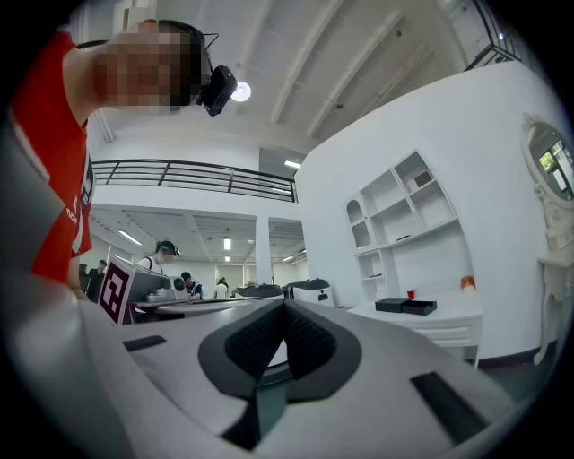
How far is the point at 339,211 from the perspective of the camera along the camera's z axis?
185.8cm

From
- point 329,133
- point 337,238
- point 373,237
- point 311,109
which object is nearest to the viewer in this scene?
point 373,237

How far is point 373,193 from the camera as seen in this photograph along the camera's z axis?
131.7 cm

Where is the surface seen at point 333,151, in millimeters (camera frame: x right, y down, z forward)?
(748, -1284, 2049)

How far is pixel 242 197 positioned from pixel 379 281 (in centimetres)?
242.4

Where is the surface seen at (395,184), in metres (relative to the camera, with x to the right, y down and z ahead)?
(1.086, -0.449, 1.143)

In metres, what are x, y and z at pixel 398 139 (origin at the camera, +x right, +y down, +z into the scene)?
(1.178, -0.953, 1.059)

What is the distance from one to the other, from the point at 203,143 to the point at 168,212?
2.323m

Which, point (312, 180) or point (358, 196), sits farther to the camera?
point (312, 180)

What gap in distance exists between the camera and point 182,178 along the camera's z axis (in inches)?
87.80

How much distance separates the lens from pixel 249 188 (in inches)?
108.60

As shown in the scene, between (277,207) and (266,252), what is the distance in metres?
0.924

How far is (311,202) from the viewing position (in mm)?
2515

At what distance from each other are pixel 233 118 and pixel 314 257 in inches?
183.61

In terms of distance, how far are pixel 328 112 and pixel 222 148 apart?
3.393 metres

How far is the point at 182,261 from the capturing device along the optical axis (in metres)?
4.975

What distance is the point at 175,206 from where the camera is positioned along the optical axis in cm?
184.2

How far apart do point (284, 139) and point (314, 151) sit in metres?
1.936

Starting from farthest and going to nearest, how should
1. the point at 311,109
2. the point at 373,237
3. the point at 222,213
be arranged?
1. the point at 311,109
2. the point at 222,213
3. the point at 373,237

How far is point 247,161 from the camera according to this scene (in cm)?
331.8

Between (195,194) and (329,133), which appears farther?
(329,133)

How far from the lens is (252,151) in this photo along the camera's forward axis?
3523 mm

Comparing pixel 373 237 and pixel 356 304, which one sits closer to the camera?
pixel 373 237
